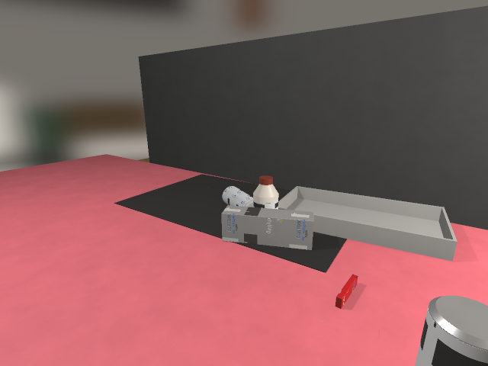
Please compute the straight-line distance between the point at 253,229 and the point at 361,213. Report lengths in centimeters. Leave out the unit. 31.3
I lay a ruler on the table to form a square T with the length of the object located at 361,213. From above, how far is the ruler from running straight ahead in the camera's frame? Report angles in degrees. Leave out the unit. 28
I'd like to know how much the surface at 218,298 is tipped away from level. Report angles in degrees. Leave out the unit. 0
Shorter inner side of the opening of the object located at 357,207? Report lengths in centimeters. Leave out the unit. 17.5
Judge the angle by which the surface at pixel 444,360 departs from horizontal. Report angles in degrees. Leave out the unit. 90
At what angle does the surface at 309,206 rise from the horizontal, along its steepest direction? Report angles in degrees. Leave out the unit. 0
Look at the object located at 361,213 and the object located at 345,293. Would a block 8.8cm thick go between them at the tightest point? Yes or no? yes
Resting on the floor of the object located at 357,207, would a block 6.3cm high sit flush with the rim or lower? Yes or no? no
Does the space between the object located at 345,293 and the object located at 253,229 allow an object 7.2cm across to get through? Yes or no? yes
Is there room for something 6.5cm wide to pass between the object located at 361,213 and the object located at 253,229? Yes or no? no
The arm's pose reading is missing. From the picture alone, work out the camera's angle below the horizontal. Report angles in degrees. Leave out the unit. 17
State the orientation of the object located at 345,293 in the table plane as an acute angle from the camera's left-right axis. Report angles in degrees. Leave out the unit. 51
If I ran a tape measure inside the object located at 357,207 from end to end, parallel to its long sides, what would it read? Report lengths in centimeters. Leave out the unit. 34.5
